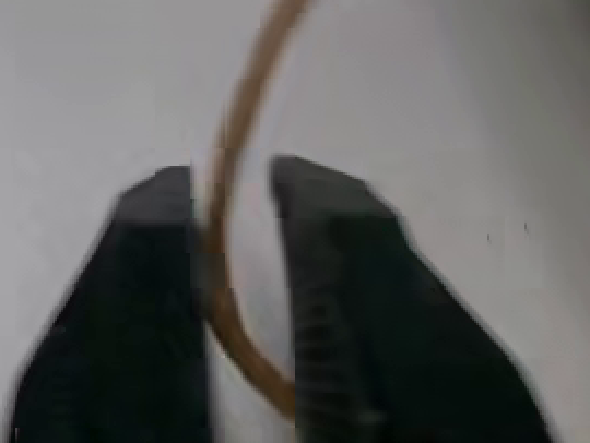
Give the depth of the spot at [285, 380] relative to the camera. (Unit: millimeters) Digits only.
110
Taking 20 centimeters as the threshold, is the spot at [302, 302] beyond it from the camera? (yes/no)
no
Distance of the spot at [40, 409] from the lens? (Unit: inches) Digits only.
2.6
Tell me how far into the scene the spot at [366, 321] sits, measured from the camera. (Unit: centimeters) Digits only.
7.3
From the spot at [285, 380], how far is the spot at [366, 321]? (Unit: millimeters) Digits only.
39
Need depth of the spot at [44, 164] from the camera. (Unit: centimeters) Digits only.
13.3
